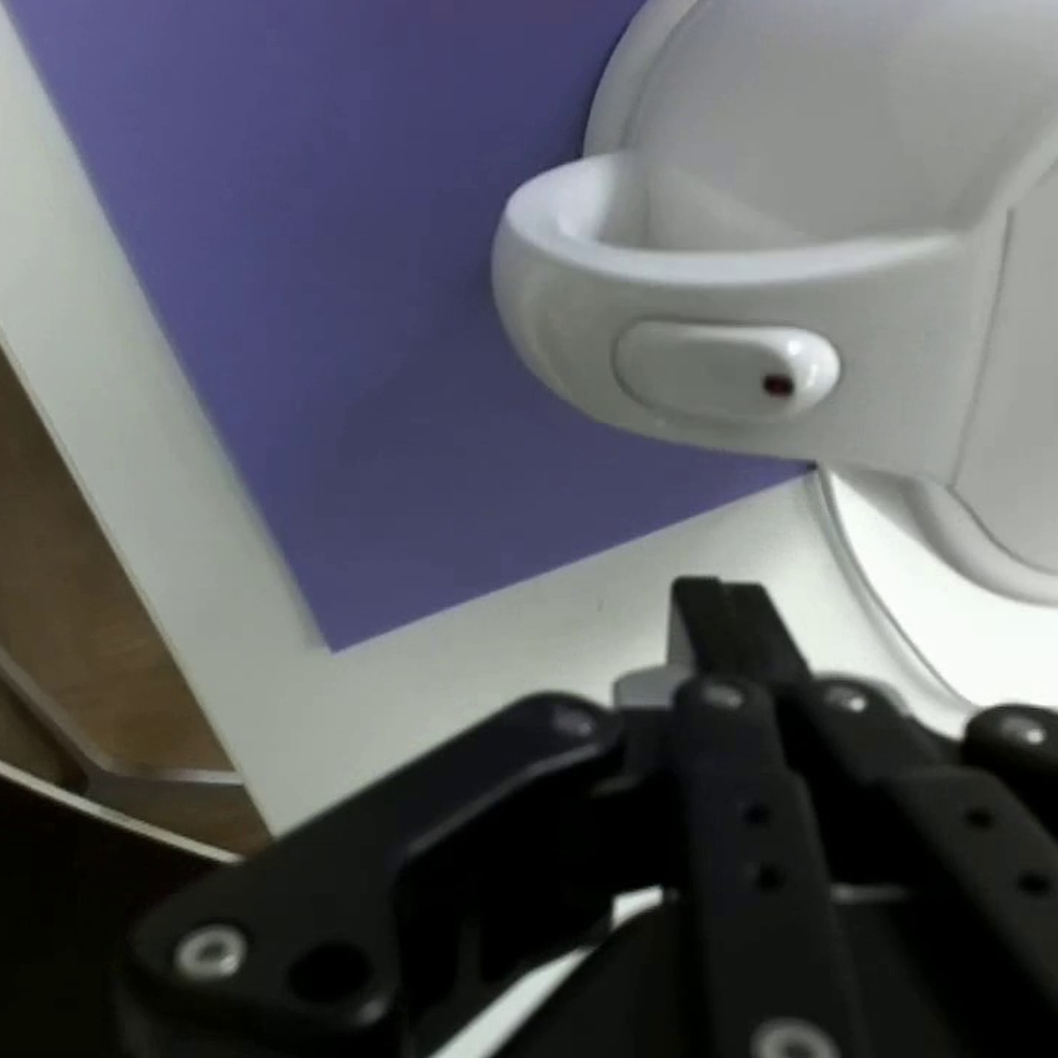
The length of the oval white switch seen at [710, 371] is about 0.039m.
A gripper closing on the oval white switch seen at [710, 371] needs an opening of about 0.018m.
